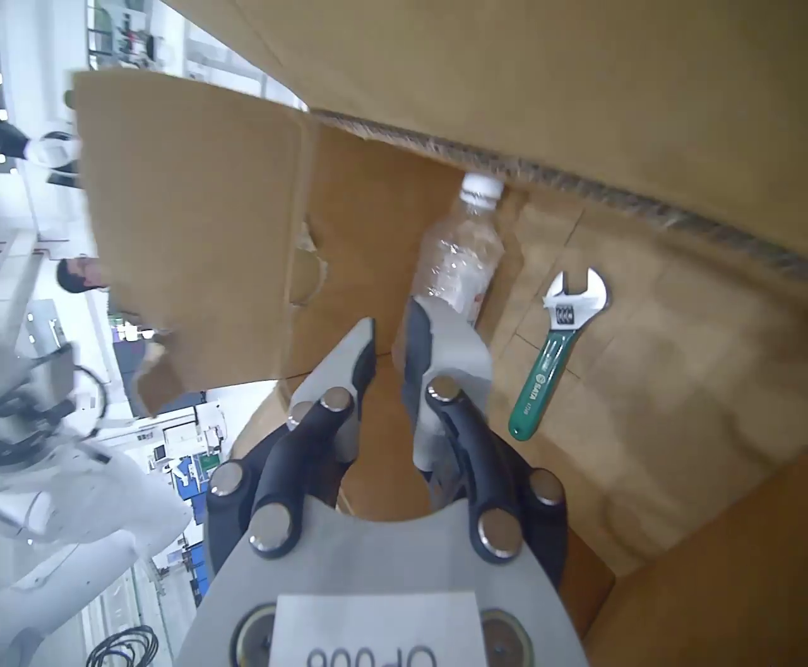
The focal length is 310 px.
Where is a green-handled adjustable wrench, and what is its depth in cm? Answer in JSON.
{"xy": [570, 311], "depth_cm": 21.4}
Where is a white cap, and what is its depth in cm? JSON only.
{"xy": [481, 191], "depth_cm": 22.1}
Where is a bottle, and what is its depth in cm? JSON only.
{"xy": [461, 249], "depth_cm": 24.0}
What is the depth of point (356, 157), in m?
0.216
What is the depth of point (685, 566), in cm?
16.3
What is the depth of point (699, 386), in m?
0.166
